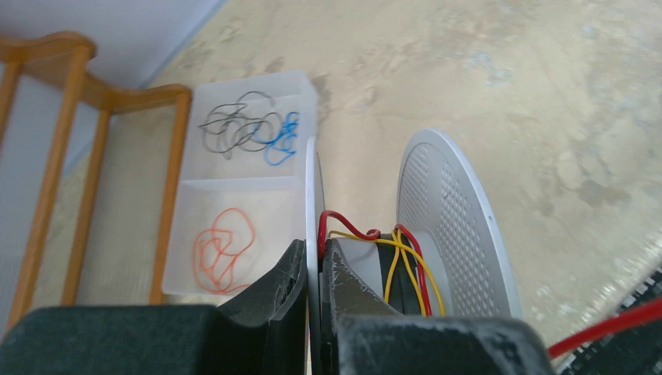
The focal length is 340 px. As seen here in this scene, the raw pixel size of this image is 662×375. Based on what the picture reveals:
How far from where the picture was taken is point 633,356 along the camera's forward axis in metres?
0.306

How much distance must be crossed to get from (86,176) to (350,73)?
1.537 ft

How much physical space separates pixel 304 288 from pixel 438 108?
0.383 meters

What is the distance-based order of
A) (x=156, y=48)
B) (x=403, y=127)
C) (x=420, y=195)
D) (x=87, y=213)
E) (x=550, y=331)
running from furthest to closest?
(x=156, y=48) → (x=87, y=213) → (x=403, y=127) → (x=550, y=331) → (x=420, y=195)

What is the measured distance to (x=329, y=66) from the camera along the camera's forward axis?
19.26 inches

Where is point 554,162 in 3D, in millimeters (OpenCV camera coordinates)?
(242, -32, 369)

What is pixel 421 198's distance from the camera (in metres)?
0.195

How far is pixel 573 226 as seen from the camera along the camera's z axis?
13.71 inches

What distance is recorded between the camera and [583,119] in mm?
370

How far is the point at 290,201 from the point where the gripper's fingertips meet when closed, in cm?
30.6

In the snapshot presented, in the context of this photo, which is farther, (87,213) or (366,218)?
(87,213)

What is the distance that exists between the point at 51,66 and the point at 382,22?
46.7cm

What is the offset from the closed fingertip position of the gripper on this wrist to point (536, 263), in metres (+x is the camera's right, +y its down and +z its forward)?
(0.219, 0.052, 0.202)

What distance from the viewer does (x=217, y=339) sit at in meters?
0.035

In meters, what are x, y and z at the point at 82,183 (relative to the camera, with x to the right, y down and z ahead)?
(-0.450, -0.013, 0.588)

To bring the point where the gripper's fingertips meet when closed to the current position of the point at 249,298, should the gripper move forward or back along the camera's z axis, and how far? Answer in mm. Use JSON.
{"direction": "back", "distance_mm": 66}

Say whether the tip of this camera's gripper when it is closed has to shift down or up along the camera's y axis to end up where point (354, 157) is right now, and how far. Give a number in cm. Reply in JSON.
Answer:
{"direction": "up", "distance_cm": 6.9}

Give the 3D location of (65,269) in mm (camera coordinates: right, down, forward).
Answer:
(-450, 131, 550)

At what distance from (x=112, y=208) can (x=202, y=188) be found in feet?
0.623

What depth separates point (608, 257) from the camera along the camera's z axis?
1.093 ft

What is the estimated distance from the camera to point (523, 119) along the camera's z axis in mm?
389

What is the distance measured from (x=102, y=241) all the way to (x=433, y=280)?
560mm

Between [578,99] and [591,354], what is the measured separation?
0.268 meters

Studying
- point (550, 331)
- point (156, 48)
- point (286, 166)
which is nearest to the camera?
point (550, 331)

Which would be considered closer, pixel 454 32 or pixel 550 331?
pixel 550 331

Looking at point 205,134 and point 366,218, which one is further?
point 205,134

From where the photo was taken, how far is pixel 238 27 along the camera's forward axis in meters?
0.565
